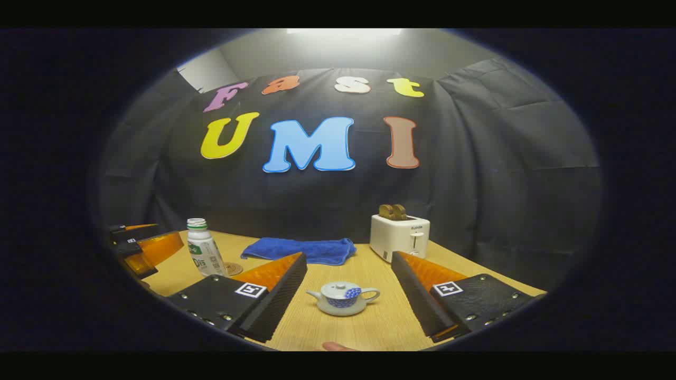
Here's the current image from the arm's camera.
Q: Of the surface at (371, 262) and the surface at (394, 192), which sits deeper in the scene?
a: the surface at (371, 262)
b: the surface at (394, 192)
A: b
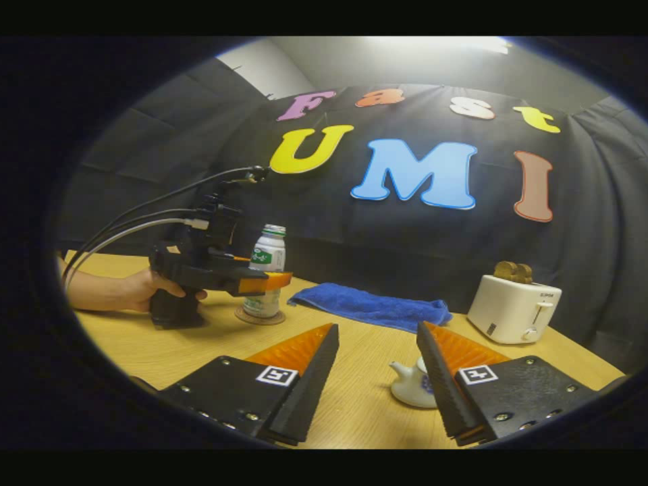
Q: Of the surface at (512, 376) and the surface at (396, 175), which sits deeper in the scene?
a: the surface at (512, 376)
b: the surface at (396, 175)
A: b
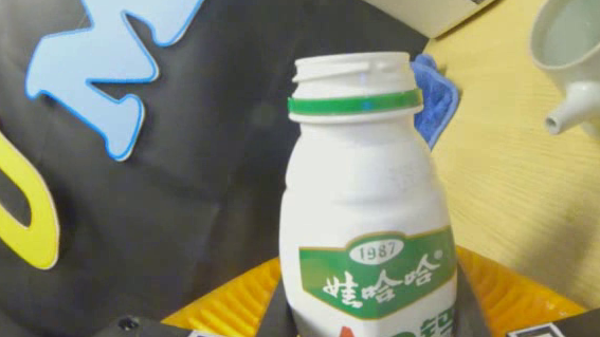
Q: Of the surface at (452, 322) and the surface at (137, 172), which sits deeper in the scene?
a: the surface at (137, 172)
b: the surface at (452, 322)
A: a
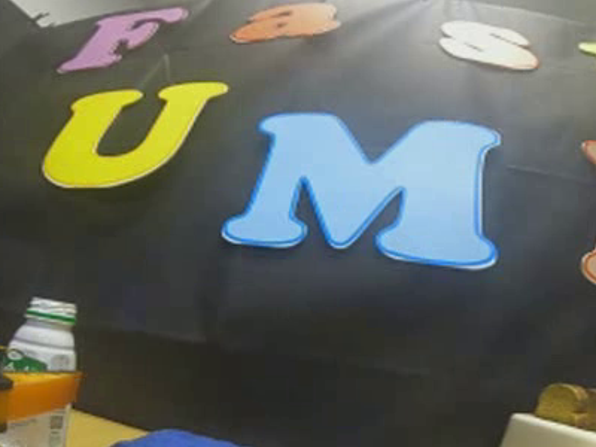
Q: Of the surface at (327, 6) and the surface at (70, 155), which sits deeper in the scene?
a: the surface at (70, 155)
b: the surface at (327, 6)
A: b
